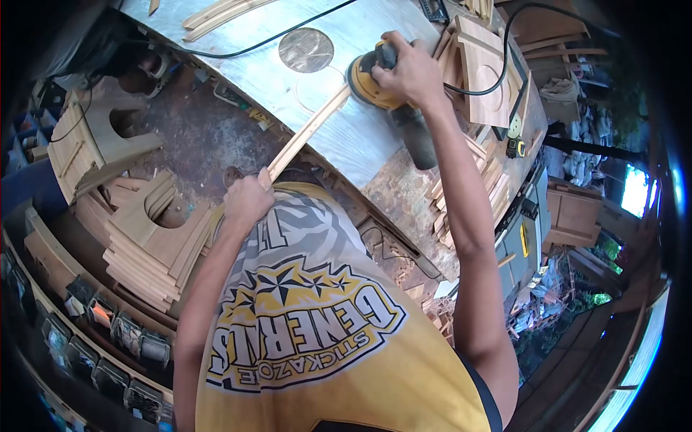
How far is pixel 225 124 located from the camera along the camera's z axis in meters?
0.999

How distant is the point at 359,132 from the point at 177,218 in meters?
1.233

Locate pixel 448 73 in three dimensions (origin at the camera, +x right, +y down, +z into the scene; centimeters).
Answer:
(24.0, -33.2, 35.0)

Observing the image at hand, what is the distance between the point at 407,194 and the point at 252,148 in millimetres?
951

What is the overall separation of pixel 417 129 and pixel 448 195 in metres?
0.147

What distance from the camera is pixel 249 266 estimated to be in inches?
11.21

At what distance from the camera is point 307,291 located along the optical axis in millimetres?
245

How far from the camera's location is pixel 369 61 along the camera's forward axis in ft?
1.011

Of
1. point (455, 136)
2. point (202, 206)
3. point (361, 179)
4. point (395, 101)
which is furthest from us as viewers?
point (202, 206)

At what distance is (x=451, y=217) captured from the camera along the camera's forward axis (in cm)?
31.7

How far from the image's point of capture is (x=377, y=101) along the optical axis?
0.369m

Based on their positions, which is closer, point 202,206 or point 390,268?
point 202,206

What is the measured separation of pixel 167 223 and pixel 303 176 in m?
0.999

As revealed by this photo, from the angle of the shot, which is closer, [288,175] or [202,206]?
[288,175]

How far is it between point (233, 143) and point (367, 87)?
967mm

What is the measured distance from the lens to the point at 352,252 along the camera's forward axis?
33.2cm

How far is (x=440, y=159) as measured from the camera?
11.29 inches

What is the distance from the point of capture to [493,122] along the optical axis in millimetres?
370

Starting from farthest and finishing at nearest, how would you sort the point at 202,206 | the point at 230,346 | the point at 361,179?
1. the point at 202,206
2. the point at 361,179
3. the point at 230,346

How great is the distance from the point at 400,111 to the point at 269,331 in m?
0.402

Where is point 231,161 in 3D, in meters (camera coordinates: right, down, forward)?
(-0.586, -0.362, 1.102)

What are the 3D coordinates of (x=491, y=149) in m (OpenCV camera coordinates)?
(0.465, -0.232, 0.519)
